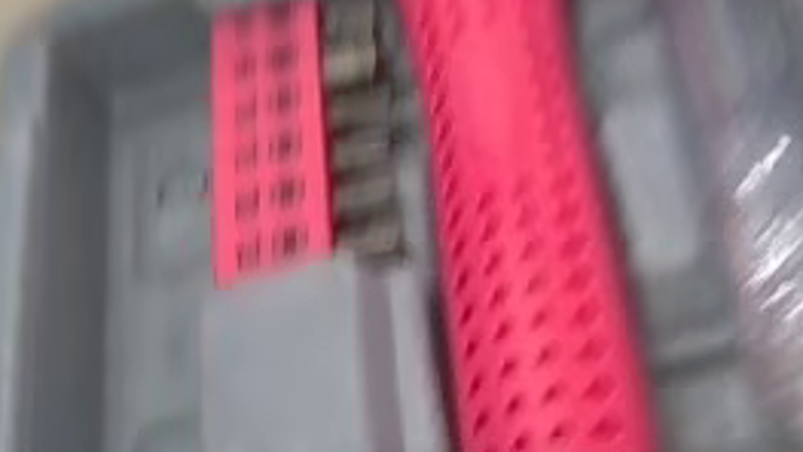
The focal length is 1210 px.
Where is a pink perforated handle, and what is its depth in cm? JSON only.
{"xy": [548, 364], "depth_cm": 13.4}
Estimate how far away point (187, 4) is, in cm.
18.0
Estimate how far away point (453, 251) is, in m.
0.147
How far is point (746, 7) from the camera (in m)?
0.153
